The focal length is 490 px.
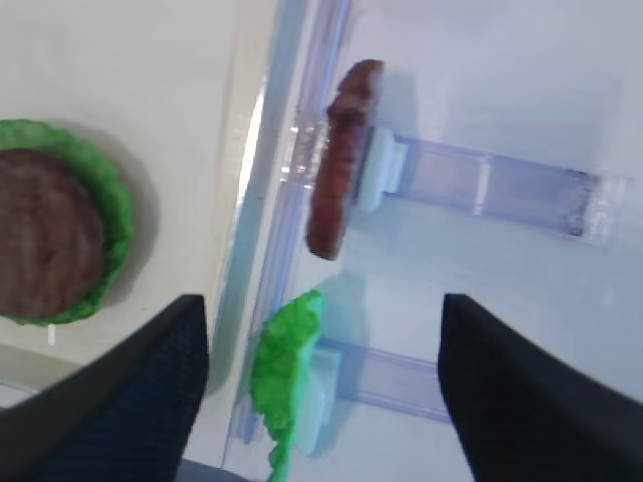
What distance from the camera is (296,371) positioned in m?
0.21

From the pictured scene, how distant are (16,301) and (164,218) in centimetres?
8.6

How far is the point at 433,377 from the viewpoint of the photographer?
0.960ft

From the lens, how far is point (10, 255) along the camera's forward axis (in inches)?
9.86

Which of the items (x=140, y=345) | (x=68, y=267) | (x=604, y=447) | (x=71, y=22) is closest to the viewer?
(x=604, y=447)

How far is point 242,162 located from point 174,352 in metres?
0.20

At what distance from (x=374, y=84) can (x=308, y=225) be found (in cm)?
6.2

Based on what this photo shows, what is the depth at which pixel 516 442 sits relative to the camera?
0.264 ft

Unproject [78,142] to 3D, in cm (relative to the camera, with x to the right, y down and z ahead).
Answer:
(-13.4, -4.6, 27.0)

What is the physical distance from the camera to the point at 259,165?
0.28 metres

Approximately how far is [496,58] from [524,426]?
224mm

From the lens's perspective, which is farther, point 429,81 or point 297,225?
point 297,225

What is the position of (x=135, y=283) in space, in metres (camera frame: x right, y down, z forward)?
(-0.116, 0.036, 0.303)

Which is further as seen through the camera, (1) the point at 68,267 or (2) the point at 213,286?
(2) the point at 213,286

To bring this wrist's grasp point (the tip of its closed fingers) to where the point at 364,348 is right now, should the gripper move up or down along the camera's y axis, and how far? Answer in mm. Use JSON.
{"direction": "down", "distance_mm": 49}

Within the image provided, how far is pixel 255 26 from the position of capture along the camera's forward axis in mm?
270

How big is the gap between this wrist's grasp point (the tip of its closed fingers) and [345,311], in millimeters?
172

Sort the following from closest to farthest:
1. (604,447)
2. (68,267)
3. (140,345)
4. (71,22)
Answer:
(604,447)
(140,345)
(68,267)
(71,22)

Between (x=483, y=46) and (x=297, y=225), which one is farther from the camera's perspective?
(x=297, y=225)

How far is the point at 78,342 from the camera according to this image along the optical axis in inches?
12.36

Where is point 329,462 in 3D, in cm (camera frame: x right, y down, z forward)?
(0.3, 14.9, 31.0)

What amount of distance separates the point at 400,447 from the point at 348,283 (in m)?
0.11

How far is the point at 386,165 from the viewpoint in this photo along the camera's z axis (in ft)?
0.76

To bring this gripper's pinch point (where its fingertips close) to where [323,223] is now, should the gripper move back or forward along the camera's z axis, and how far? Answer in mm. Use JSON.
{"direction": "forward", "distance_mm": 71}

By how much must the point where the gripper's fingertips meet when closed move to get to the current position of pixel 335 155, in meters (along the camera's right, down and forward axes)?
(0.004, -0.051, 0.060)

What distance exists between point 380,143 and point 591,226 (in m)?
0.13

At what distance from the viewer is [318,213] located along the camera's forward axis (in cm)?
19.1
